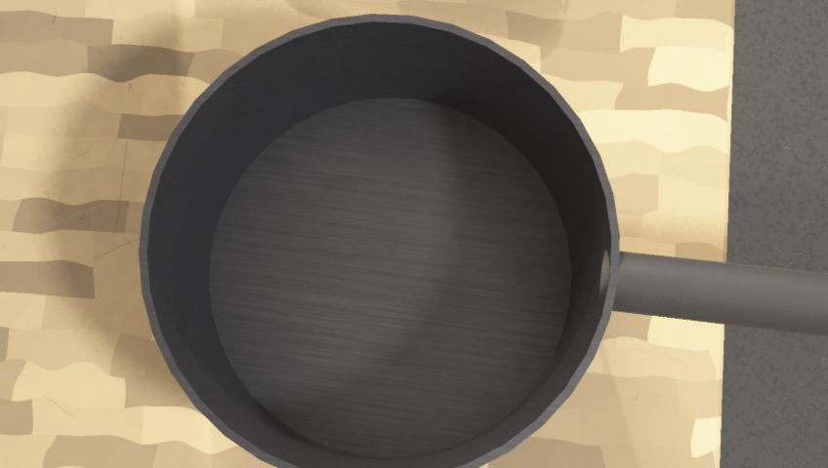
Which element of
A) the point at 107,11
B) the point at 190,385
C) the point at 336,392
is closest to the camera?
the point at 190,385

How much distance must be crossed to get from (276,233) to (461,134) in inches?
3.67

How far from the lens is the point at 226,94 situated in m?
0.392

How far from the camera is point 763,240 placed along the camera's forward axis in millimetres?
1081

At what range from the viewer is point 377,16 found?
38.5cm

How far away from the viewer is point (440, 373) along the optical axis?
1.493 feet

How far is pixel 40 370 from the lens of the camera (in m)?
0.463

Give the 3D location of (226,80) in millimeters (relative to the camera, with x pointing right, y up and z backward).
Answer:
(-68, 56, -383)

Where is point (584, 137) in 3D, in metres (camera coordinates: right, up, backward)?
(0.061, 0.034, -0.377)

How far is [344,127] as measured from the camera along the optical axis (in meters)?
0.473

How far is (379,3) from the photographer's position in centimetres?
48.5

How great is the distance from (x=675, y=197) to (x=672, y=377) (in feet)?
0.261

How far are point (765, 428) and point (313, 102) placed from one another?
0.756 metres

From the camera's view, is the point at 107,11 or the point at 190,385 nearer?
the point at 190,385

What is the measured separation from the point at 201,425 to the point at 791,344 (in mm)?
770

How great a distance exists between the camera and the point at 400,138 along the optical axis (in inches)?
18.55

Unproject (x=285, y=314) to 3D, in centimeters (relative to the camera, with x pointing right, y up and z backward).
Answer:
(-5.6, -3.5, -46.0)

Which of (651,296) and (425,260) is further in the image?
(425,260)

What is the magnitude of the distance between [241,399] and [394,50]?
6.04 inches

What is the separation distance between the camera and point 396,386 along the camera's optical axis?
17.90 inches

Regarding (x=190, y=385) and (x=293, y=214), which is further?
(x=293, y=214)

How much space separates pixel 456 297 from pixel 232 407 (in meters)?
0.112

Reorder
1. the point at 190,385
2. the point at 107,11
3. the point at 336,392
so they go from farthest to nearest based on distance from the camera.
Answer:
1. the point at 107,11
2. the point at 336,392
3. the point at 190,385
